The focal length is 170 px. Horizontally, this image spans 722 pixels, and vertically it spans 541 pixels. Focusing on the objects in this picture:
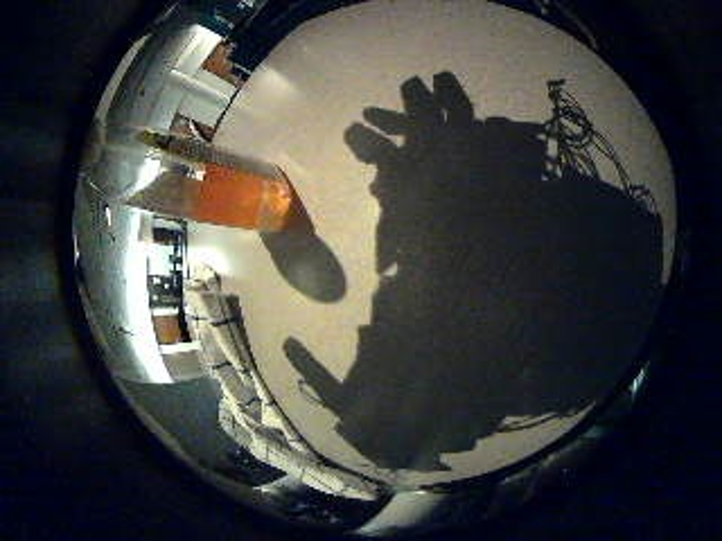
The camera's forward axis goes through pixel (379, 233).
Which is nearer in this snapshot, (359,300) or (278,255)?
(359,300)

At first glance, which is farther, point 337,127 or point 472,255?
point 337,127

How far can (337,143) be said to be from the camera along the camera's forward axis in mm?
97

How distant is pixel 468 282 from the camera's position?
0.061 meters

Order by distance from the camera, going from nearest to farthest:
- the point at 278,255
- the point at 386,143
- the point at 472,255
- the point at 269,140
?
1. the point at 472,255
2. the point at 386,143
3. the point at 278,255
4. the point at 269,140

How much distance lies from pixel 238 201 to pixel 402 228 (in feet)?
0.273

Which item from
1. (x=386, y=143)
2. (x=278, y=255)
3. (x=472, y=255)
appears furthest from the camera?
(x=278, y=255)

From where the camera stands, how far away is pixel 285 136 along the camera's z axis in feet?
0.409

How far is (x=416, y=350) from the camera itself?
64 millimetres

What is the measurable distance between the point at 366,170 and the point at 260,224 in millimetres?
69

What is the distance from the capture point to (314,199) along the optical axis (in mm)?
97

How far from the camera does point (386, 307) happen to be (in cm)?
7.2

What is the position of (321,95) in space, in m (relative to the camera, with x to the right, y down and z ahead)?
(-0.052, -0.110, 0.115)

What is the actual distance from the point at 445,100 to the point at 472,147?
33 mm

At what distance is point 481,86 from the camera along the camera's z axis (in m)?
0.066

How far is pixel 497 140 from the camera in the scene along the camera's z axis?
2.44 inches

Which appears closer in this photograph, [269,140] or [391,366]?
[391,366]

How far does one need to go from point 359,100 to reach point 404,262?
0.347 ft

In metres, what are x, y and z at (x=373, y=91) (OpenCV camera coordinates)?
(-0.007, -0.089, 0.093)

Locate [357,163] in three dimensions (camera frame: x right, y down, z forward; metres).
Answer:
(-0.014, -0.034, 0.089)

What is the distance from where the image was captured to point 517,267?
54 mm

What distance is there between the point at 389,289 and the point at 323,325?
4.7 centimetres

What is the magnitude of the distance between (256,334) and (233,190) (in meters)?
0.132
